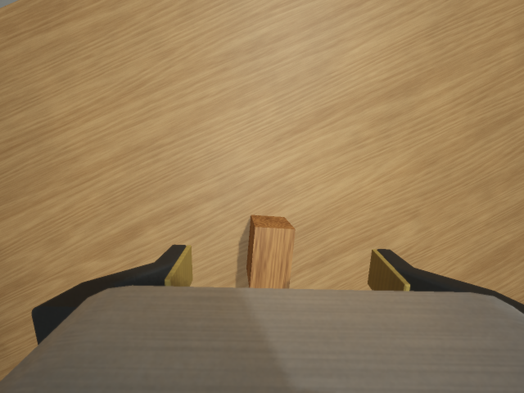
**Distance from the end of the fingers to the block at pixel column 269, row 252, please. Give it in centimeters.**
Around 7.9 centimeters

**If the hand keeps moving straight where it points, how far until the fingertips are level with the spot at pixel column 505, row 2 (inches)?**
Around 6.3 inches

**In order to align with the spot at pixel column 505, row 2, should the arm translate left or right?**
Right

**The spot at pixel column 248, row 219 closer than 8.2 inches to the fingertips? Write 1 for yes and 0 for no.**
1

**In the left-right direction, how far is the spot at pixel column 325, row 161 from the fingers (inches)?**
1.9 inches right

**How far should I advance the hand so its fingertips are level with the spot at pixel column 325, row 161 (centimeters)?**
Around 12.8 centimeters

